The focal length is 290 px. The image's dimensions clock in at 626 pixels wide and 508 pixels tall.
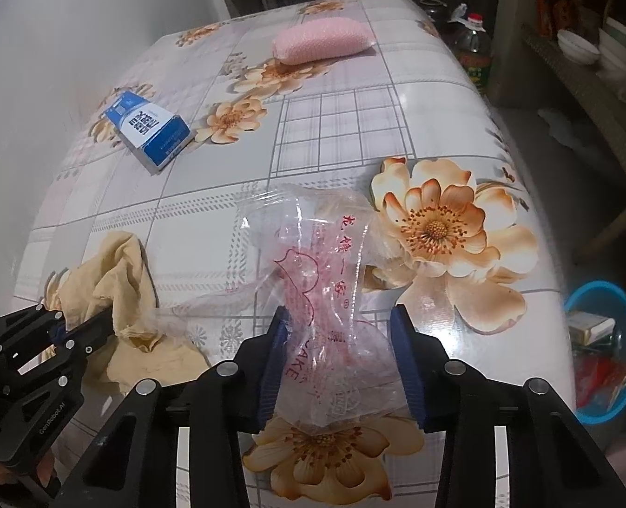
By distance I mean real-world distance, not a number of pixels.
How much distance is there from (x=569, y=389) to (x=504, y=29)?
994 mm

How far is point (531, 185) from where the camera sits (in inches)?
24.88

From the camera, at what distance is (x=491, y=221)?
140mm

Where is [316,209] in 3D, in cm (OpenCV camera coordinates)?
(0.2, -2.2, 14.3)

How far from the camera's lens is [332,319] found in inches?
4.97

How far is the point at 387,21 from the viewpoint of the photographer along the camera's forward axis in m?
0.290

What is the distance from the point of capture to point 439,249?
14.2cm

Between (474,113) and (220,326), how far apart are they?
240mm

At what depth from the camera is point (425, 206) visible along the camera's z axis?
15.5cm

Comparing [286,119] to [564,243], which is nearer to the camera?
[286,119]

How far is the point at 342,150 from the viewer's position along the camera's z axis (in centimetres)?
19.0

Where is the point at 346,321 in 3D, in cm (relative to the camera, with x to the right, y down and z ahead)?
(1.5, 3.1, 12.6)

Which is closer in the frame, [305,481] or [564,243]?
[305,481]

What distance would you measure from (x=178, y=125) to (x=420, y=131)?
0.667 feet

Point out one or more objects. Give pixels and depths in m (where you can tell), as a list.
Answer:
- blue basin (616, 404)
- cloth (114, 274): 0.153 m
- oil bottle (474, 51): 0.616 m

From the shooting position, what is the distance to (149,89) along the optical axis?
346mm

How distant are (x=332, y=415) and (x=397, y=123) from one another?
194 millimetres

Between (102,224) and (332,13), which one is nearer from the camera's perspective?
(102,224)
